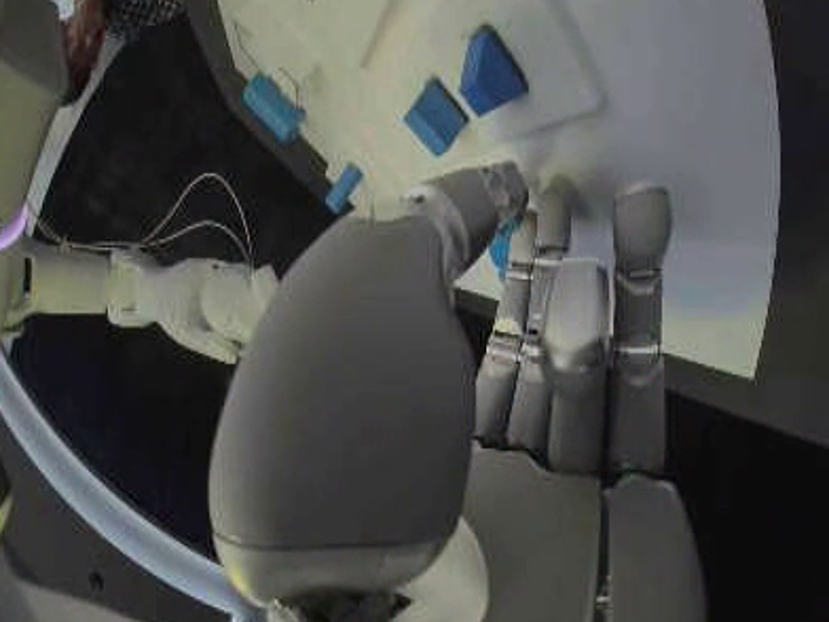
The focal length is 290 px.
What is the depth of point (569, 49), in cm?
7.2
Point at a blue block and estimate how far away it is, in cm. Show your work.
Pixel: (491, 77)
Edge pixels: (467, 46), (505, 103)
Span in pixels = √((505 − 467)² + (103 − 46)²) = 69 px
Actual span ≈ 1.9 cm
Distance from the camera = focal length × actual span ÷ span in pixels = 290 × 1.9 ÷ 69 = 8.0 cm
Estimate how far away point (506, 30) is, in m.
0.078
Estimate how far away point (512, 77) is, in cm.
8.3
